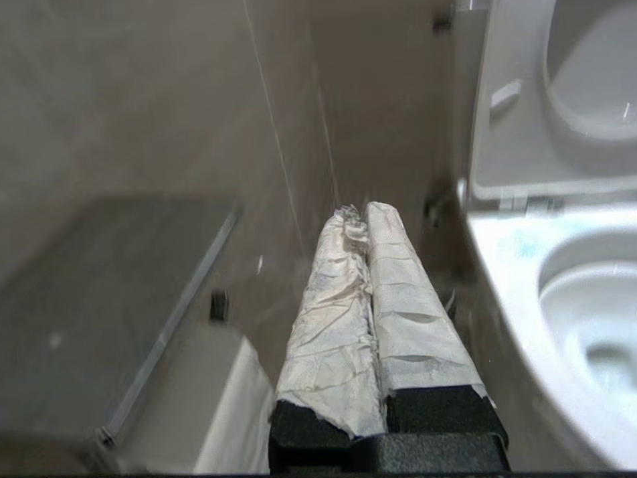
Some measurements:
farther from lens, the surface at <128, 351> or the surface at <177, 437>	The surface at <177, 437>.
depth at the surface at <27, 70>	240 mm.
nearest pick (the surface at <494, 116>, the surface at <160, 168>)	The surface at <160, 168>.
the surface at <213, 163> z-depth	459 mm.
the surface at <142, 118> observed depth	342 mm.
